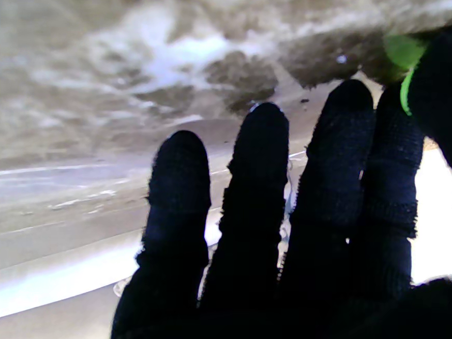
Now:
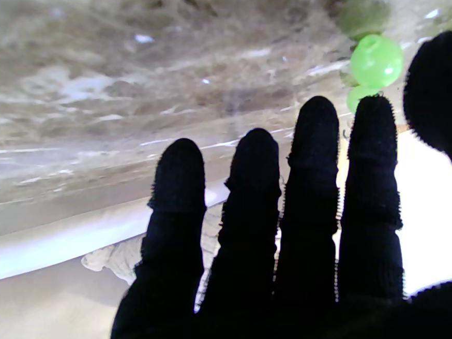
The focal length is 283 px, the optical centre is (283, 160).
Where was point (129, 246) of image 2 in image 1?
hidden
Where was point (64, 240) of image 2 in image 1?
[96, 265]
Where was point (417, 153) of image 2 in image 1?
out of view
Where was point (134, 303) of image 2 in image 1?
on the gripper
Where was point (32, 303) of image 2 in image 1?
[61, 336]
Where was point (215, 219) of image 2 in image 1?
hidden
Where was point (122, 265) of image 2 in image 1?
hidden
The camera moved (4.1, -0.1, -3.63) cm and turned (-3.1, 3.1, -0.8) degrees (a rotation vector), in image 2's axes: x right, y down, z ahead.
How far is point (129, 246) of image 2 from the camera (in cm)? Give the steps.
Same point in image 1: hidden, so can't triangulate
Depth ≈ 36.2 cm
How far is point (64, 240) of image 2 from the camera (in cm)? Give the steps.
Same point in image 1: (96, 265)
Lens distortion: small
Corrected for the turn = (96, 265) rotated by (3.1, -3.1, 0.8) degrees = (76, 249)
Disparity in x = 76 - 64 = 12 px
Pixels from centre = 76 - 283 = -207 px
Depth = (focal length · move right - pixels from centre · move ahead) / disparity = (283 · 4.1 - (-207) · (-3.63)) / 12 = (1160.3 - 751.41) / 12 = 408.89 / 12 = 34.1 cm
